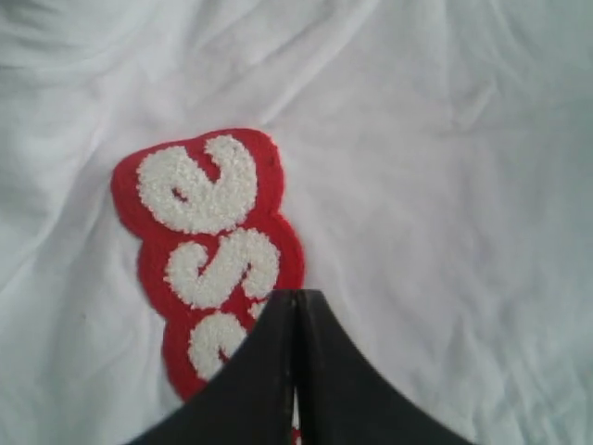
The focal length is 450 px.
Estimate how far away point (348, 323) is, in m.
0.197
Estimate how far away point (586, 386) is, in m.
0.214
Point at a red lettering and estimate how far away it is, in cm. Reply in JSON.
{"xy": [208, 242], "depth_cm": 18.1}
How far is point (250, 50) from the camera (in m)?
0.200
